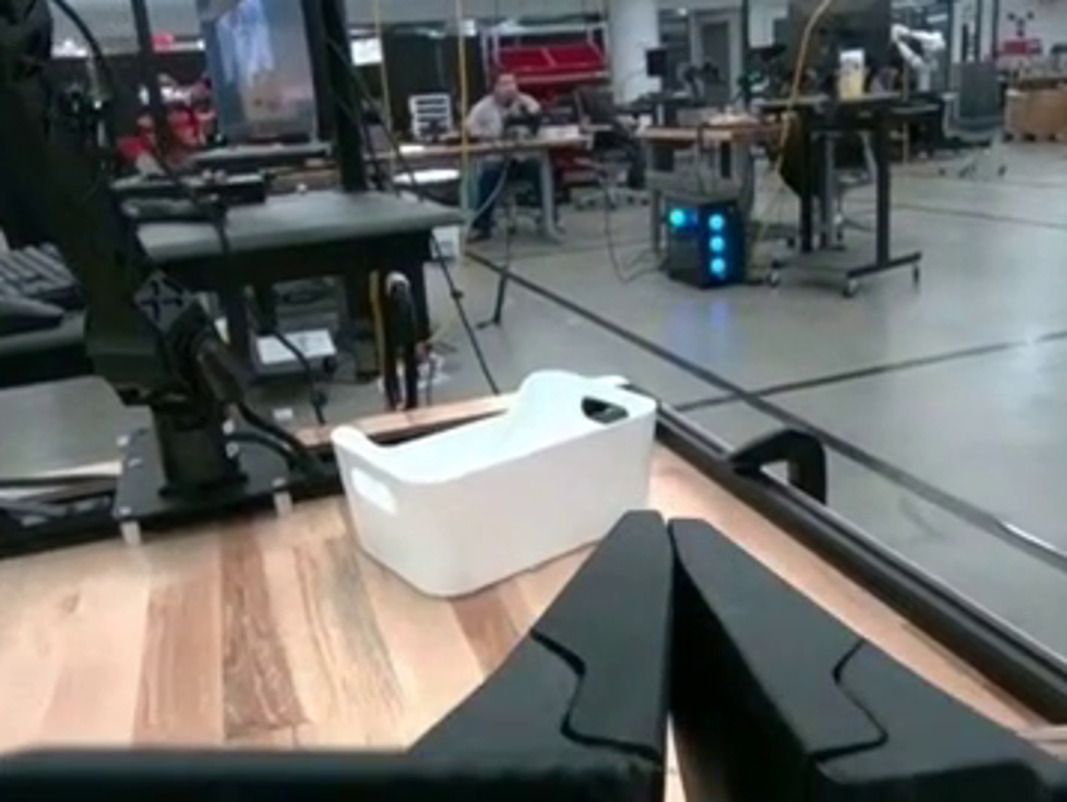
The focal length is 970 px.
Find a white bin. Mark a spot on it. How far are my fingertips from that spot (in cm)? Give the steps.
Where the fingertips would meet: pixel (674, 559), depth ≈ 10.9 cm
White bin: pixel (475, 502), depth ≈ 57.2 cm
Forward = object depth − fingertip depth = 57.2 − 10.9 = 46.3 cm
Right of the fingertips ≈ -7.3 cm
Down from the fingertips ≈ 4.5 cm
Distance = √(forward² + right² + down²) = √(46.3² + (-7.3)² + 4.5²) = 47.1 cm
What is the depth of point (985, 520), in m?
2.496
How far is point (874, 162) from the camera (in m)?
4.973
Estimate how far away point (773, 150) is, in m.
4.996
